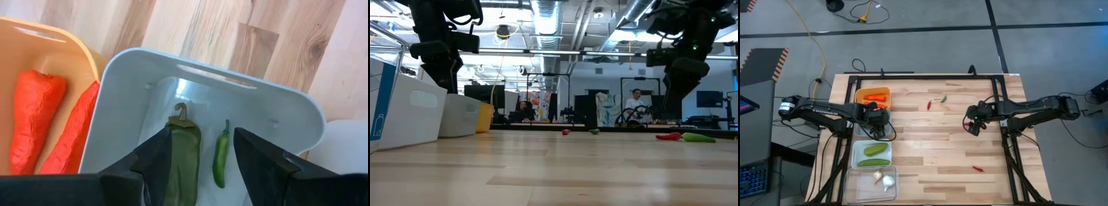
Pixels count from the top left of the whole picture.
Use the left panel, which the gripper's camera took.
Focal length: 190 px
I'm trying to aim at the wide green pepper at (183,154) — tell me the sideways and up/down shift.
a) left: 1.3 cm, then up: 4.4 cm
b) left: 1.3 cm, then down: 4.4 cm

b) left: 1.3 cm, then down: 4.4 cm

How far is the wide green pepper at (183,154) in front of your fingers, counting only the gripper's forward direction?
a) 4.5 cm
b) 0.7 cm
c) 1.3 cm
d) 2.4 cm

a) 4.5 cm

For alignment with the thin green chili at (221,157), is a left correction of the hand required?
a) No
b) Yes

a) No

How far must the arm move sideways so the gripper is aligned with the grey bin at (276,115)?
a) right: 6.7 cm
b) left: 6.7 cm

a) right: 6.7 cm

Along the approach direction, how far must the gripper still advance to reach the grey bin at (276,115)?
a) 1.3 cm
b) 2.6 cm
c) 0.7 cm
d) 4.9 cm

d) 4.9 cm

Vertical offset of the thin green chili at (221,157) w.r.t. gripper axis, tool frame.
a) down: 5.6 cm
b) up: 5.6 cm

a) down: 5.6 cm

